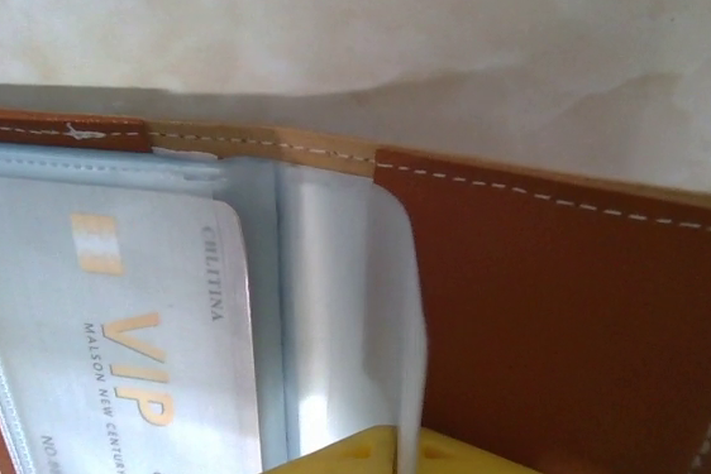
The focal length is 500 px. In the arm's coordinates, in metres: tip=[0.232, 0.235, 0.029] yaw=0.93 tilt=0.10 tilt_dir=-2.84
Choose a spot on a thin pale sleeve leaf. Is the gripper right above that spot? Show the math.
Thin pale sleeve leaf: pixel (347, 309)
Spot straight below the gripper: (402, 420)
Gap right in the picture ≈ -0.011 m
Gap up in the picture ≈ 0.023 m
Picture right, in the arm's axes = (cos(yaw), sin(yaw)) = (cos(0.93), sin(0.93)) = (0.598, 0.802)
Picture up, in the arm's axes = (-sin(yaw), cos(yaw)) = (-0.802, 0.598)
Move = gap right × picture right + gap up × picture up = -0.011 × (0.598, 0.802) + 0.023 × (-0.802, 0.598) = (-0.025, 0.005) m
Goal = tip + move = (0.232, 0.235) + (-0.025, 0.005) = (0.207, 0.240) m
Length of the move = √((-0.025)² + 0.005²) = 0.025 m
Lined up (within 0.02 m)? 0.025 ≥ 0.02, so no
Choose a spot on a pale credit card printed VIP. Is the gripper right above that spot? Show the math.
Pale credit card printed VIP: pixel (132, 372)
Spot straight below the gripper: (402, 420)
Gap right in the picture ≈ -0.053 m
Gap up in the picture ≈ 0.011 m
Picture right, in the arm's axes = (cos(yaw), sin(yaw)) = (cos(0.93), sin(0.93)) = (0.598, 0.802)
Picture up, in the arm's axes = (-sin(yaw), cos(yaw)) = (-0.802, 0.598)
Move = gap right × picture right + gap up × picture up = -0.053 × (0.598, 0.802) + 0.011 × (-0.802, 0.598) = (-0.041, -0.036) m
Goal = tip + move = (0.232, 0.235) + (-0.041, -0.036) = (0.191, 0.199) m
Length of the move = √((-0.041)² + (-0.036)²) = 0.055 m
Lined up (within 0.02 m)? 0.055 ≥ 0.02, so no
